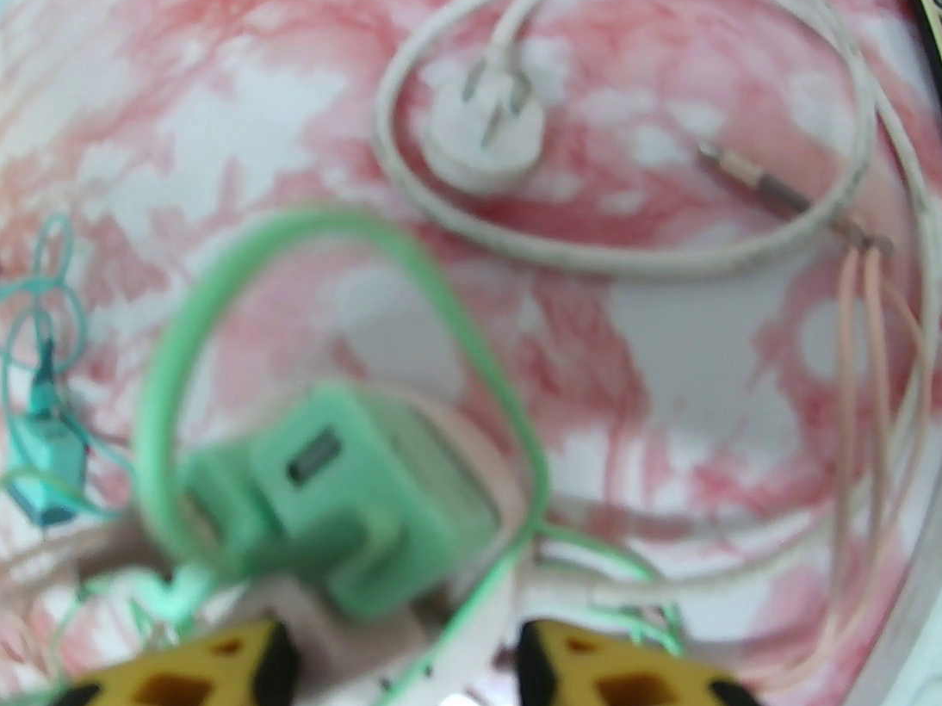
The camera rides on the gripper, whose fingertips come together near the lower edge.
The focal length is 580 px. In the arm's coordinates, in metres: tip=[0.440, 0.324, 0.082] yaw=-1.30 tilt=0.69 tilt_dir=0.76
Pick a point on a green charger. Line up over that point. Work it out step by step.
Green charger: pixel (353, 497)
Spot straight below the gripper: (486, 589)
Offset right in the image ~ -0.014 m
Offset up in the image ~ 0.028 m
Image right, in the arm's axes = (cos(yaw), sin(yaw)) = (cos(-1.30), sin(-1.30)) = (0.267, -0.964)
Image up, in the arm's axes = (-sin(yaw), cos(yaw)) = (0.964, 0.267)
Move = offset right * image right + offset up * image up = -0.014 * (0.267, -0.964) + 0.028 * (0.964, 0.267) = (0.023, 0.021) m
Target = tip + move = (0.440, 0.324) + (0.023, 0.021) = (0.463, 0.345) m
Length of the move = sqrt(0.023**2 + 0.021**2) = 0.031 m
Lined up before moving (within 0.02 m)? 0.031 >= 0.02, so no
